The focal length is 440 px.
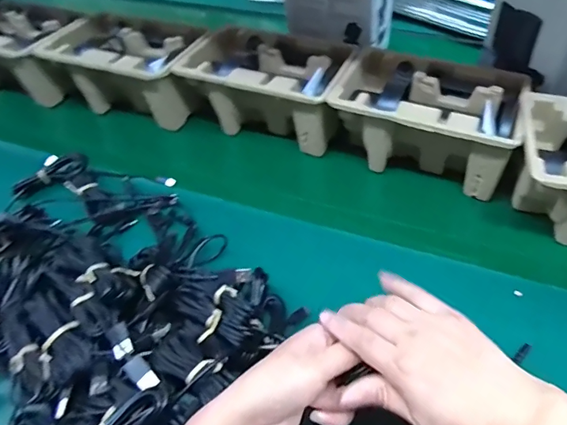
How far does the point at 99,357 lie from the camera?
42.2 centimetres

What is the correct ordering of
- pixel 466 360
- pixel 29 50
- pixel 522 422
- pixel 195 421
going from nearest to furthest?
pixel 522 422 < pixel 466 360 < pixel 195 421 < pixel 29 50

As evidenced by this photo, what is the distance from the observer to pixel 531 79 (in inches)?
19.79

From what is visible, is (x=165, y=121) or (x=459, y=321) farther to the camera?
(x=165, y=121)

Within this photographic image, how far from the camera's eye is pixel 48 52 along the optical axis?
2.140 ft

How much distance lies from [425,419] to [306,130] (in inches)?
15.09

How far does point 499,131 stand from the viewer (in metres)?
0.473

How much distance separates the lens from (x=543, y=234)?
507 mm

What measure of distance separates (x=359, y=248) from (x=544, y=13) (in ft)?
1.176

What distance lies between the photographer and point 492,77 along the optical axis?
0.522 metres

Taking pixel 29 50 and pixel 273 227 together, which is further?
pixel 29 50

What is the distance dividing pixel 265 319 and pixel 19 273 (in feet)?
0.773

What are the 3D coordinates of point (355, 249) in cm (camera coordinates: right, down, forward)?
(9.2, 4.2, 55.0)

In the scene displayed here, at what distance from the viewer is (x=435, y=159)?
1.796 feet

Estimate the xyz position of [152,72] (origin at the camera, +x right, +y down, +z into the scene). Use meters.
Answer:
(-0.172, -0.192, 0.596)

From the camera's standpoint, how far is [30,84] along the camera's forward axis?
0.710 metres

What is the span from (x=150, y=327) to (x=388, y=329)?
227 mm

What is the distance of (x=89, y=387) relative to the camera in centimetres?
41.3

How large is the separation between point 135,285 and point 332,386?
8.41 inches

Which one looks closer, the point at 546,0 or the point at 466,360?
the point at 466,360

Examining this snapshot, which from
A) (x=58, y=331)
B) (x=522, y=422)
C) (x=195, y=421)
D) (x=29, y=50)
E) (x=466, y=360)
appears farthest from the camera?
(x=29, y=50)

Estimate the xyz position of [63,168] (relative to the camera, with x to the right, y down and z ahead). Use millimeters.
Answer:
(-285, -63, 615)

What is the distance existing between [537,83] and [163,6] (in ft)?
4.331
